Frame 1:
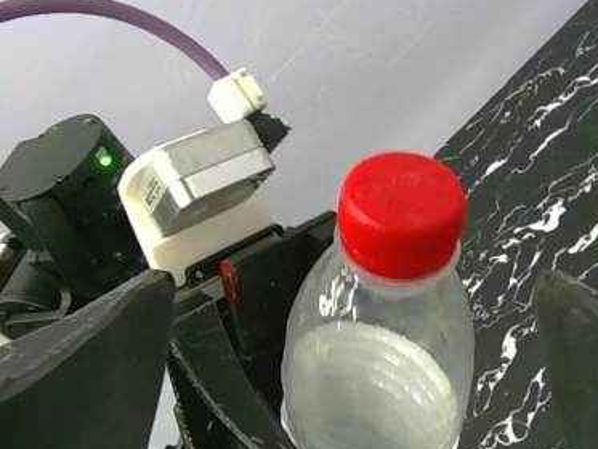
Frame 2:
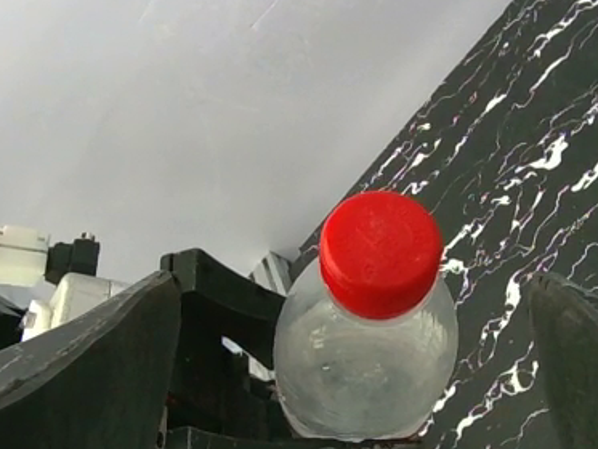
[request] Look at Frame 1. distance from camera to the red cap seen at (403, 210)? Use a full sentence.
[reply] The photo places the red cap seen at (403, 210) at a depth of 14.7 cm.
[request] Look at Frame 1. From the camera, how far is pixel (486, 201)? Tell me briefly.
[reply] The depth at pixel (486, 201) is 68.3 cm.
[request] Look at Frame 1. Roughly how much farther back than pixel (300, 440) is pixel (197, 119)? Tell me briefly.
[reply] Relative to pixel (300, 440), pixel (197, 119) is further back by 55.7 cm.
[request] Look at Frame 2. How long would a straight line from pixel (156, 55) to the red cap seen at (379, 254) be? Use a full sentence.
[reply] The Euclidean distance from pixel (156, 55) to the red cap seen at (379, 254) measures 62.8 cm.
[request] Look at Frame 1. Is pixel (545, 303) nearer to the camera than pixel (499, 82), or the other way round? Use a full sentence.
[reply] The nearer to the camera, of pixel (499, 82) and pixel (545, 303), is pixel (545, 303).
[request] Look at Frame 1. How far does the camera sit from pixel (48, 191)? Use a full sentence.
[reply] As far as I can tell, pixel (48, 191) is 28.0 cm from the camera.
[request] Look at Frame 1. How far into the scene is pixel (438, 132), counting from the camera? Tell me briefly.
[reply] Along the camera's viewing axis, pixel (438, 132) is 82.1 cm out.
